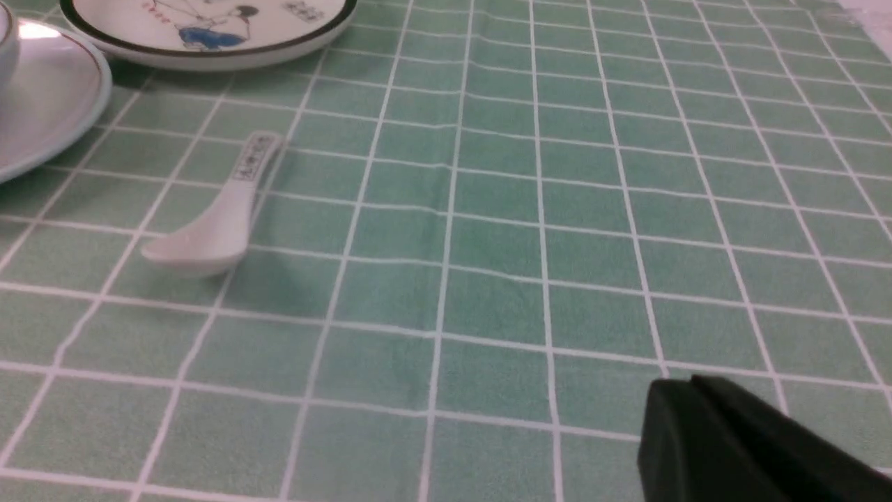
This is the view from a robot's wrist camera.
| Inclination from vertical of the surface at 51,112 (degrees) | 75 |
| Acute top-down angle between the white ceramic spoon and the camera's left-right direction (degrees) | 86 |
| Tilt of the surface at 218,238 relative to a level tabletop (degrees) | 16 |
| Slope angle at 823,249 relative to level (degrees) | 0 |
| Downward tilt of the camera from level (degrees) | 45 |
